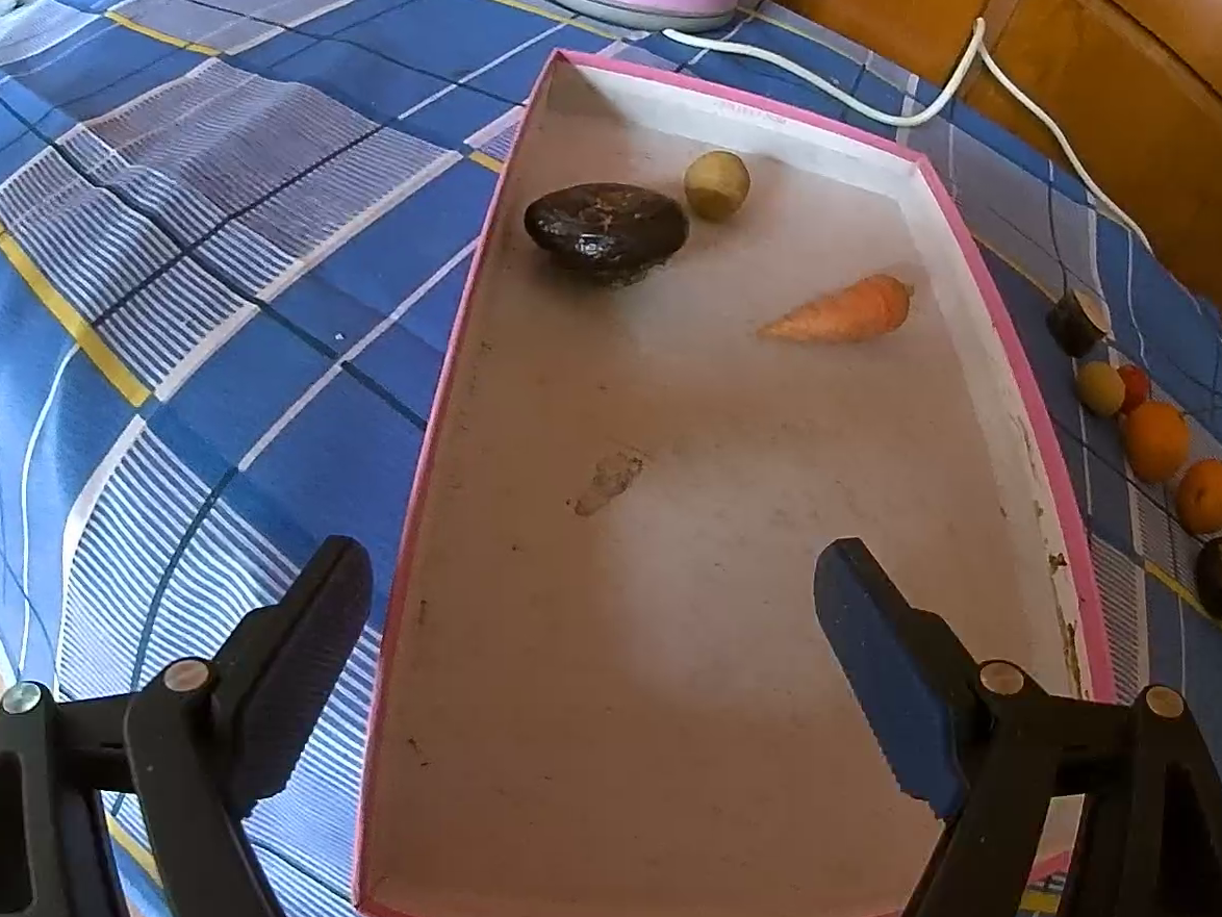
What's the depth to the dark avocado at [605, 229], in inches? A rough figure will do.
About 7 in
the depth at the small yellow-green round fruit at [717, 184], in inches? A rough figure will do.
About 9 in
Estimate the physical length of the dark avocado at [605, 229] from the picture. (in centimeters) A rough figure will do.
About 5 cm
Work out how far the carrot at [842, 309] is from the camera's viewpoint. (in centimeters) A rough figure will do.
About 21 cm
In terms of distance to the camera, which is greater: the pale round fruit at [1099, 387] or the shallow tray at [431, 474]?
The pale round fruit
